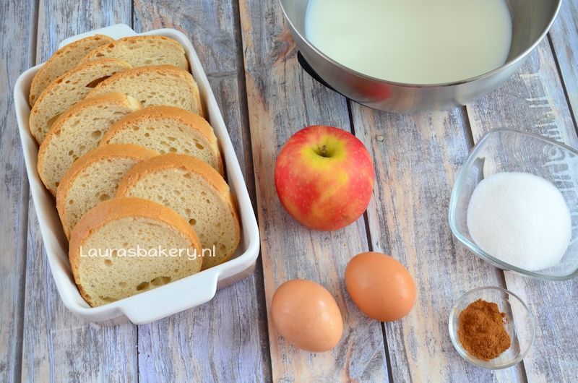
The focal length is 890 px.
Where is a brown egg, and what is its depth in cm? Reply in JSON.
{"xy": [307, 315], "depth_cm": 63.6}
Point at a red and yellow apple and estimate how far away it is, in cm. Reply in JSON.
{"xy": [324, 177], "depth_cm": 66.0}
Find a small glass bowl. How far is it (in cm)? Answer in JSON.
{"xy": [512, 326], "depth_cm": 67.6}
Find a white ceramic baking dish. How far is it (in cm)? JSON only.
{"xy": [176, 288], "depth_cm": 61.1}
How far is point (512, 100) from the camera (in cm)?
75.9
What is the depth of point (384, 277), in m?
0.650
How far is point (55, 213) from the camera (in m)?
0.665
